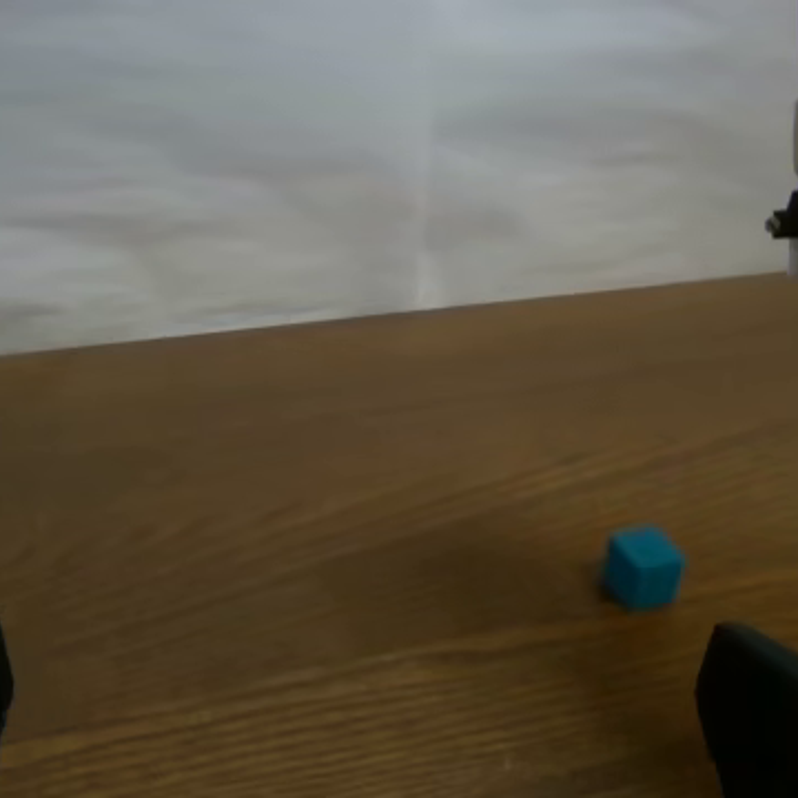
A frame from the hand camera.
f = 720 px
Estimate the lone blue cube's real width, not how big it looks in the image. Use centimetres.
3.8
How far is the lone blue cube from me, looking through this camera, in centimetres?
34.2
